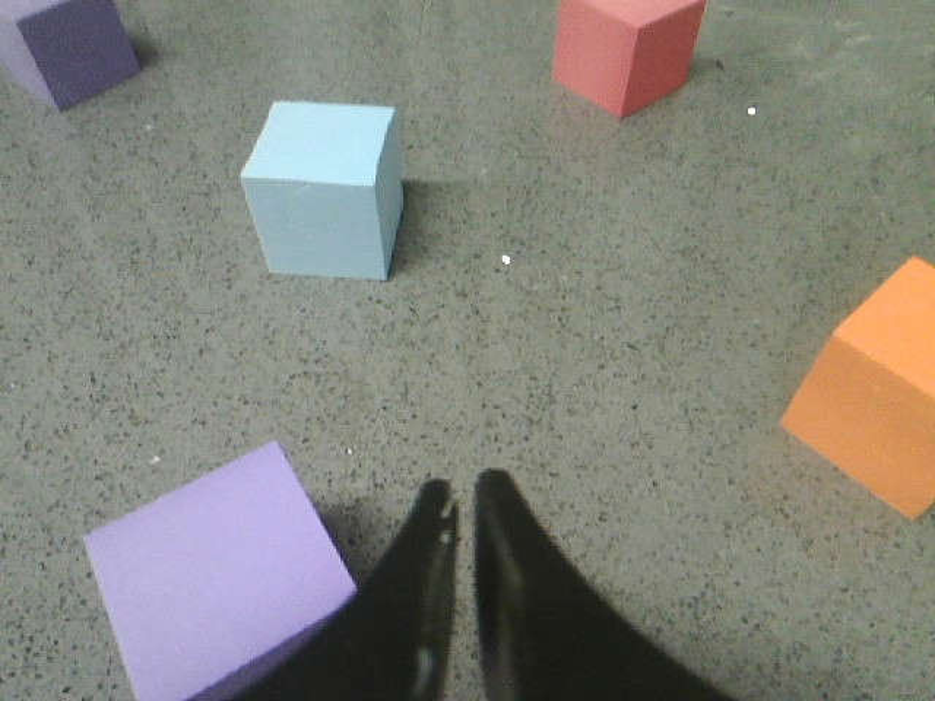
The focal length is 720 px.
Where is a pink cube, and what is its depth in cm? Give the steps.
Pixel: (621, 50)
Edges: (554, 59), (690, 59)
Span in pixels = 690 - 554 = 136 px
True span ≈ 8.3 cm
Distance = focal length · true span / span in pixels = 720 · 8.3 / 136 = 43.9 cm
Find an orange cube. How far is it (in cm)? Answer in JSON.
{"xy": [862, 408], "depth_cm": 26.6}
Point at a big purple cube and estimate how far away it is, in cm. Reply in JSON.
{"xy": [219, 576], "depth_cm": 20.3}
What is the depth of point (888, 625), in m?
0.25
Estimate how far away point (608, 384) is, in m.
0.32
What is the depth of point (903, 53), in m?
0.49
